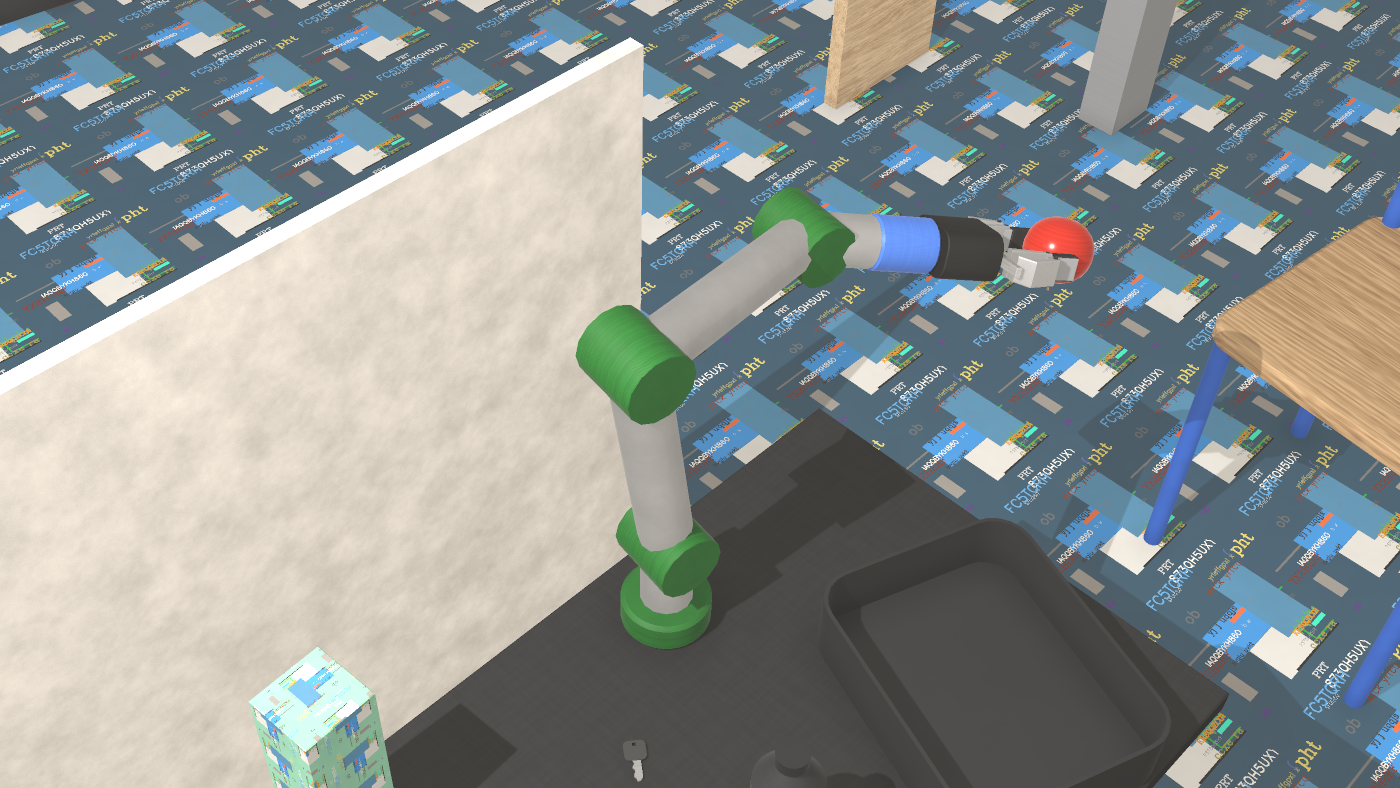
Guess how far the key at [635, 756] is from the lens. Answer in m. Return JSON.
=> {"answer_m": 1.48}
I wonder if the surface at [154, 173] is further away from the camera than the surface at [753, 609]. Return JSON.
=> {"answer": true}
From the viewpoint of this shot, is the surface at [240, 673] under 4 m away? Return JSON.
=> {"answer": true}
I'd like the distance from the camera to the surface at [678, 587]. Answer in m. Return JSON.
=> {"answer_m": 1.50}
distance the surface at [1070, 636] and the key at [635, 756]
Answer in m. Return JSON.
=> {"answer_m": 0.44}
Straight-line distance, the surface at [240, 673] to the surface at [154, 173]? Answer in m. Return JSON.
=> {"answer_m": 1.62}
